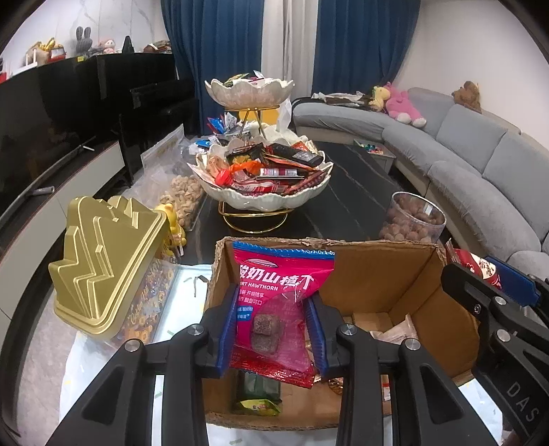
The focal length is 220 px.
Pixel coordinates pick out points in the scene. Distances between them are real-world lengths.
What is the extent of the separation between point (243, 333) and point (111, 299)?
0.590 feet

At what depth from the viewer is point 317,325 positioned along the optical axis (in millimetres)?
80

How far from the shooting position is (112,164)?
3.707 ft

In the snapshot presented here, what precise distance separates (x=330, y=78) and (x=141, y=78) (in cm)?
195.7

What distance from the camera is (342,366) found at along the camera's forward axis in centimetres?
6.0

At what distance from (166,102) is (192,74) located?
27.49 inches

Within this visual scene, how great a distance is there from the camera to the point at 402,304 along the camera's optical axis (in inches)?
9.64

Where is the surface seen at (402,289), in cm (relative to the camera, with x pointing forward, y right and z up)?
(23.6, 16.5, -8.4)

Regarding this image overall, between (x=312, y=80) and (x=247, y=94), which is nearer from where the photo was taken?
(x=247, y=94)

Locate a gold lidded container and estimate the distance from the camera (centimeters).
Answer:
[105,265], 18.2 centimeters

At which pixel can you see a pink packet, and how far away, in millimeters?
(275, 311), 95 millimeters

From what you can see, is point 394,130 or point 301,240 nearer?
point 301,240

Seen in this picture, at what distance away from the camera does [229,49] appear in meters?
1.735

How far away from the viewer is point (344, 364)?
2.38 inches

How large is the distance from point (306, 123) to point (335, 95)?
1.876 feet

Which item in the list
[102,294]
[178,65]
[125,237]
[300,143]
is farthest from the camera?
[178,65]

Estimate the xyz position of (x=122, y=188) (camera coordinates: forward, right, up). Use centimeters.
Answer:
(132.6, -113.8, 27.5)

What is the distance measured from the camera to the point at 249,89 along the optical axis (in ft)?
1.139

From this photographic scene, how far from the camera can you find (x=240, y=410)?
0.166m

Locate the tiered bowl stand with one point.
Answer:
(264, 192)
